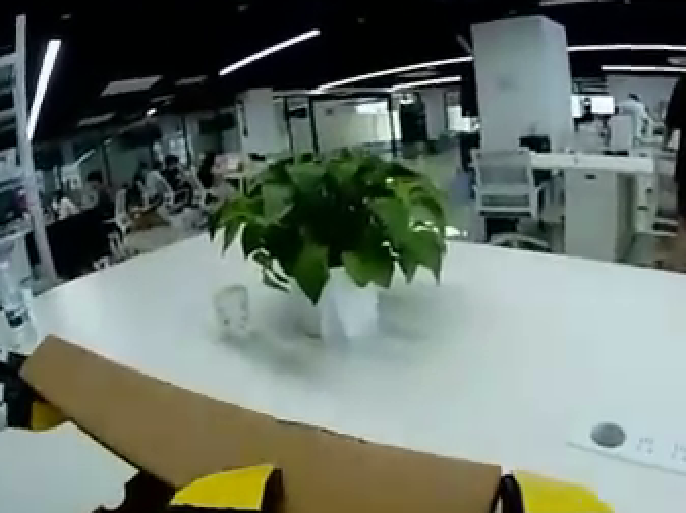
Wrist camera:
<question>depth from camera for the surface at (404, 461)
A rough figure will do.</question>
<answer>~0.1 meters</answer>
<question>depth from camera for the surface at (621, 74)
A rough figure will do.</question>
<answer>~4.9 meters</answer>
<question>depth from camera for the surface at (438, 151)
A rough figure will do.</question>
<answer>~5.4 meters</answer>
